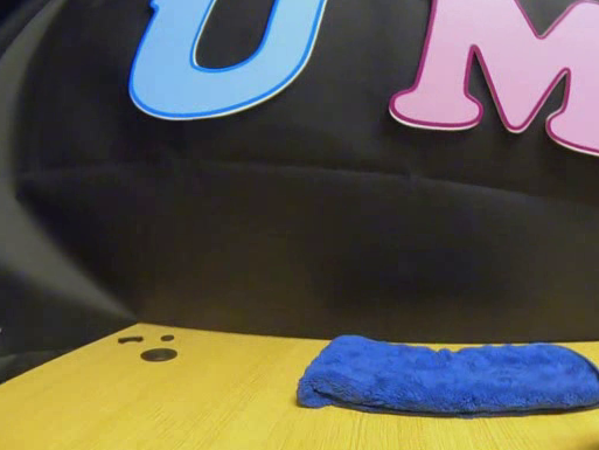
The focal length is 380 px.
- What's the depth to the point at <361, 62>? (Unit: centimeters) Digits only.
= 49.3
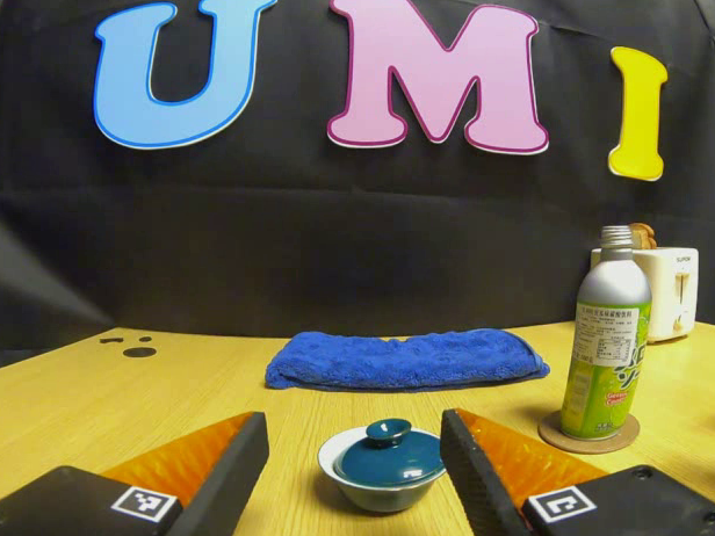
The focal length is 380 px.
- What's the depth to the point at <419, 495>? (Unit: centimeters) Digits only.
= 17.8
